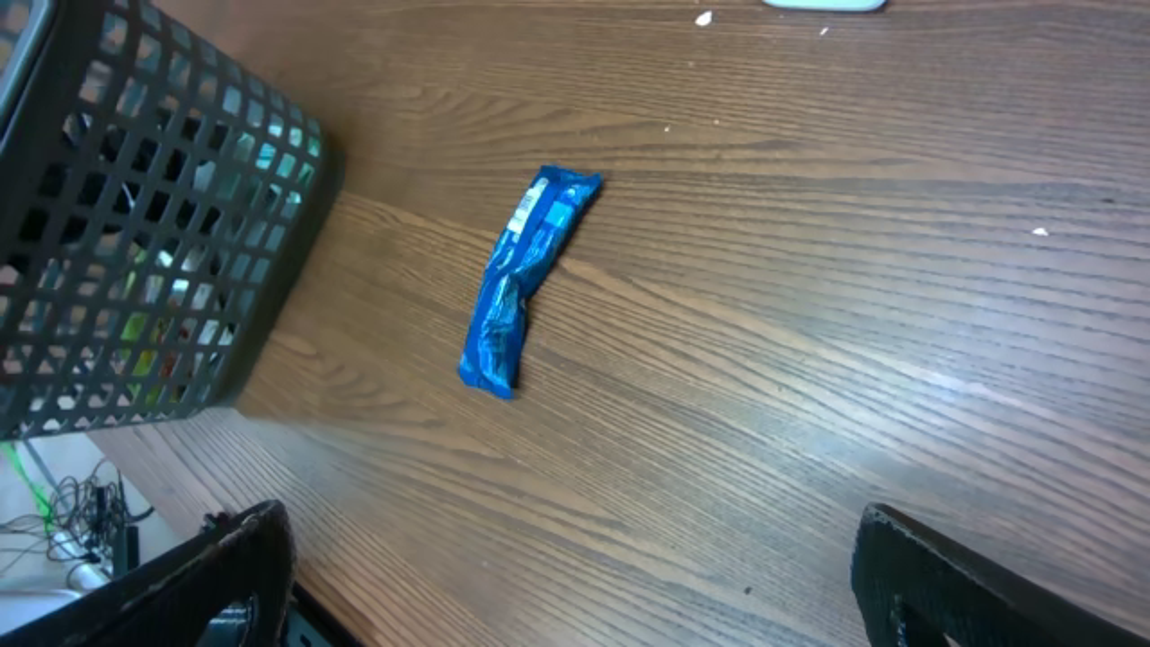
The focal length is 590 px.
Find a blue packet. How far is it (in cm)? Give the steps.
Pixel: (561, 191)
Edges: (476, 386), (566, 170)
Span in pixels = sqrt((566 - 476)**2 + (386 - 170)**2) = 234 px
True span ~ 18.4 cm
Distance from the camera = focal length * true span / span in pixels = 590 * 18.4 / 234 = 46.4 cm
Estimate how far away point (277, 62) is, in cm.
73.2
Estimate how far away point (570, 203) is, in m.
0.442
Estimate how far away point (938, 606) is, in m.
0.074
